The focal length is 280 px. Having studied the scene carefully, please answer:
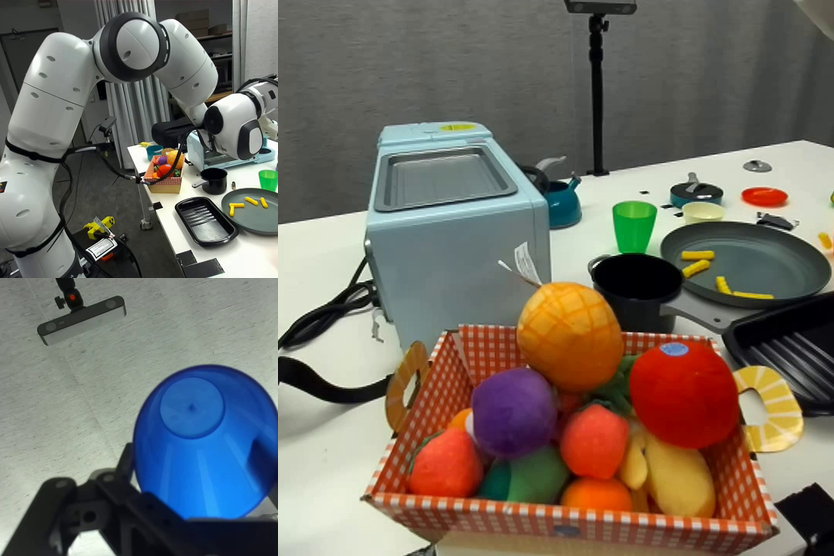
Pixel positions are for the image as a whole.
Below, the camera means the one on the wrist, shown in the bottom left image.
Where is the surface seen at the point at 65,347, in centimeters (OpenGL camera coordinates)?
(-23.8, 22.3, -91.7)

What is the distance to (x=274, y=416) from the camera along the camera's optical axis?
0.456 feet

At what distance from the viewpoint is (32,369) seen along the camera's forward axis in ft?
3.044

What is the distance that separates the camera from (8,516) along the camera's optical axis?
1.148 m

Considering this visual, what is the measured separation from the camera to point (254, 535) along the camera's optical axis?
0.286ft

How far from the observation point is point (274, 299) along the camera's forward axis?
0.965 metres

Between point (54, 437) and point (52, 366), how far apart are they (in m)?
0.261

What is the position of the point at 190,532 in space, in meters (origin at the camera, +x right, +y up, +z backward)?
(0.014, -0.032, -0.078)

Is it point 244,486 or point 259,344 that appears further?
point 259,344

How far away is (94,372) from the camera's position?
963mm

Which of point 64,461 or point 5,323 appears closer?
point 5,323

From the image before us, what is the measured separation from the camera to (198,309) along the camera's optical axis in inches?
36.88

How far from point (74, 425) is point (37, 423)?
0.128 meters

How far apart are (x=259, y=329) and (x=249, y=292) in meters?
0.135

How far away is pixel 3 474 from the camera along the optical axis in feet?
3.489

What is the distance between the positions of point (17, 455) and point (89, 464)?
0.868 feet

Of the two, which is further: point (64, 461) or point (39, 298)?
point (64, 461)
